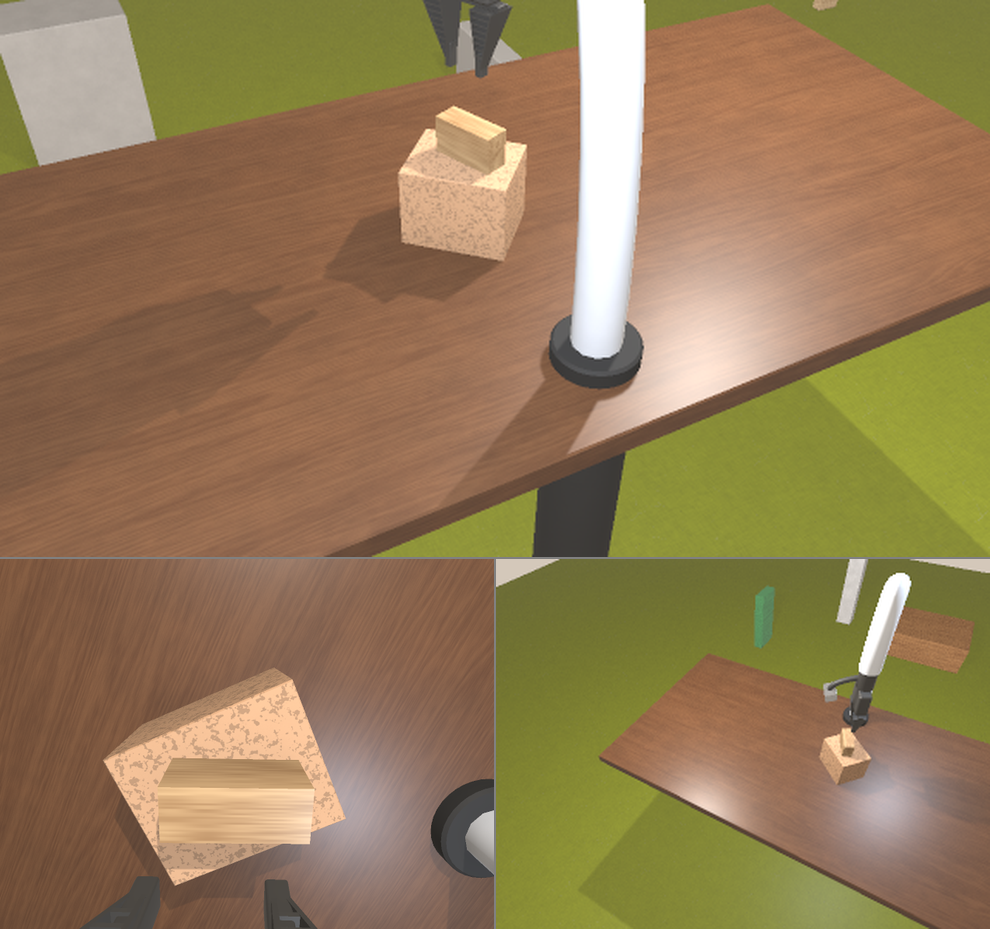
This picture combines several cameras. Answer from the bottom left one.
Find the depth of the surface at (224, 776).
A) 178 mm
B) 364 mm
A) 178 mm
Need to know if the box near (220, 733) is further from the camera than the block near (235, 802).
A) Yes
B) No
A) Yes
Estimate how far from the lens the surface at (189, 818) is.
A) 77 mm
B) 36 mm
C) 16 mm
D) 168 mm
D) 168 mm
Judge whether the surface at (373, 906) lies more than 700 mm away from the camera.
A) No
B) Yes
A) No
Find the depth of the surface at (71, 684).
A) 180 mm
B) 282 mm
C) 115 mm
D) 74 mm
B) 282 mm
